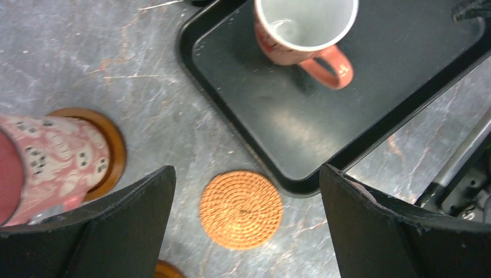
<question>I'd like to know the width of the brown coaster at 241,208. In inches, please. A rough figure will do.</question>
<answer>4 inches.</answer>
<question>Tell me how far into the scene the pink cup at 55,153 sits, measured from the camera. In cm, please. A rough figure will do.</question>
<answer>20 centimetres.</answer>
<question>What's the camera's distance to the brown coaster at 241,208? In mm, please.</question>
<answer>299 millimetres.</answer>
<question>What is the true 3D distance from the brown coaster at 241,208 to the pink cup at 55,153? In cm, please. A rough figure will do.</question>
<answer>19 centimetres.</answer>
